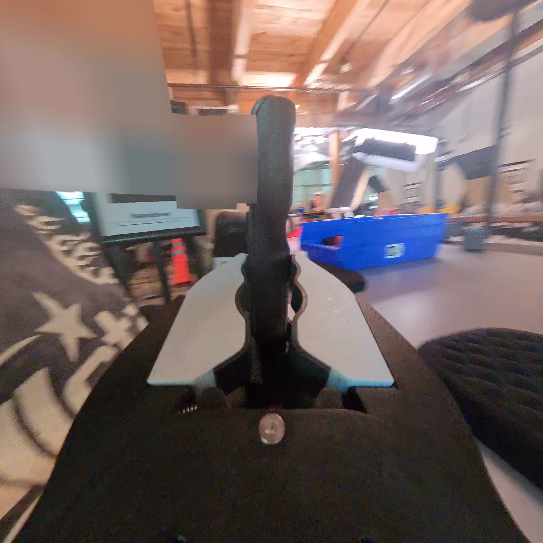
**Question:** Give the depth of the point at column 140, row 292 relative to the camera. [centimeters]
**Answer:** The depth of the point at column 140, row 292 is 314.8 centimeters.

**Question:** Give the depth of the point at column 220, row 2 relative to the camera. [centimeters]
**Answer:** The depth of the point at column 220, row 2 is 276.3 centimeters.

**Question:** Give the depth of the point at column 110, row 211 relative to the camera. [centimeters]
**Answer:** The depth of the point at column 110, row 211 is 49.0 centimeters.

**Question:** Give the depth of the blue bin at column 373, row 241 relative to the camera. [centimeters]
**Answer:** The depth of the blue bin at column 373, row 241 is 48.1 centimeters.

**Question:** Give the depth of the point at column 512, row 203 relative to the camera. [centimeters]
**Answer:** The depth of the point at column 512, row 203 is 165.9 centimeters.

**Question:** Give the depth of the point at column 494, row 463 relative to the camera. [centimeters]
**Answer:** The depth of the point at column 494, row 463 is 11.4 centimeters.

